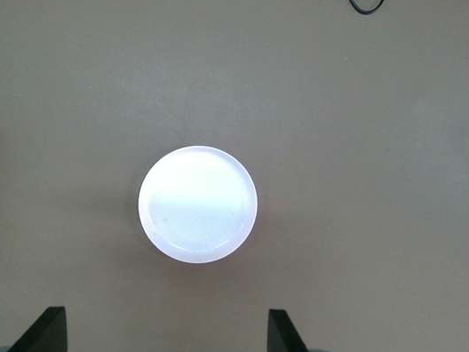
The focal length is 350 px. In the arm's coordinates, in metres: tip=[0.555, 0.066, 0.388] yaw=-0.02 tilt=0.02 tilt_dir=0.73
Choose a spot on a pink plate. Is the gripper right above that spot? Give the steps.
Pink plate: at (198, 204)
Going straight down, the gripper lands at: (181, 204)
Offset right in the image ≈ 0.027 m
Offset up in the image ≈ 0.001 m
Image right, in the arm's axes = (cos(yaw), sin(yaw)) = (cos(-0.02), sin(-0.02)) = (1.000, -0.020)
Image up, in the arm's axes = (-sin(yaw), cos(yaw)) = (0.020, 1.000)
Move = offset right × image right + offset up × image up = 0.027 × (1.000, -0.020) + 0.001 × (0.020, 1.000) = (0.027, 0.000) m
Goal = tip + move = (0.555, 0.066) + (0.027, 0.000) = (0.582, 0.066) m
Length of the move = √(0.027² + 0.000²) = 0.027 m
Lined up (within 0.02 m)? 0.027 ≥ 0.02, so no
